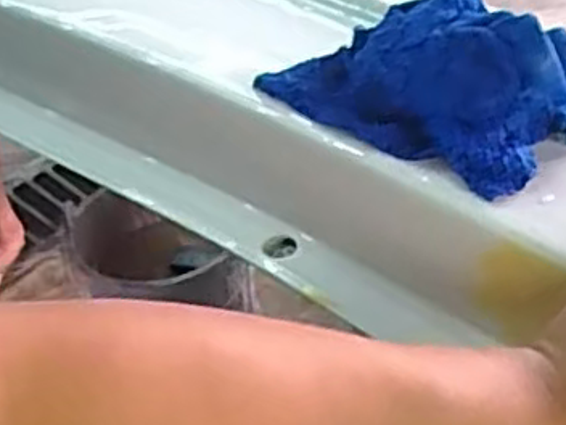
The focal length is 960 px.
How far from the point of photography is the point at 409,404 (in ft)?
1.262

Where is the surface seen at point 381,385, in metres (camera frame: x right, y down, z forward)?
(0.040, 0.069, 0.386)

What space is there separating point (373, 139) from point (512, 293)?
0.397ft

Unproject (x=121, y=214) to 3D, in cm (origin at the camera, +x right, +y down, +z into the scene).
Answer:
(-10.5, 0.1, 66.5)

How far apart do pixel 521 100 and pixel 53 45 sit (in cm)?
39.6

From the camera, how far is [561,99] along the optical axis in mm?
537

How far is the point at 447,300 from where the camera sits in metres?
0.539

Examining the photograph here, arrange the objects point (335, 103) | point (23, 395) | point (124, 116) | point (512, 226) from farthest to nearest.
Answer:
point (124, 116) → point (335, 103) → point (512, 226) → point (23, 395)

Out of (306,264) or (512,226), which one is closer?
(512,226)

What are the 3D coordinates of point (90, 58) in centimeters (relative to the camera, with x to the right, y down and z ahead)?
(-14.3, -11.6, 75.6)

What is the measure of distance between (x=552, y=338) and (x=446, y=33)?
0.186 m

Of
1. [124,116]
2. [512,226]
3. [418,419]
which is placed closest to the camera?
[418,419]

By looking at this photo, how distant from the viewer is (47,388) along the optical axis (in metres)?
0.324

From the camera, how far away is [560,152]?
543 mm

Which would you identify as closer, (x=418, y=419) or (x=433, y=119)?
(x=418, y=419)

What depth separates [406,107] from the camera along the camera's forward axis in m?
0.541

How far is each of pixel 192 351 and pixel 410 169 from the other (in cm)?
22.5

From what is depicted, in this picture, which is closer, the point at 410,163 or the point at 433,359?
the point at 433,359

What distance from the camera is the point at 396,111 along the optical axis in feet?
1.792

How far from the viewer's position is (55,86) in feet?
2.604

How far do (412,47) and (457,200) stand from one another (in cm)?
9.3

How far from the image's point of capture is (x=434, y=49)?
0.533 metres

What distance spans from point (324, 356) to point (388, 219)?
190 millimetres
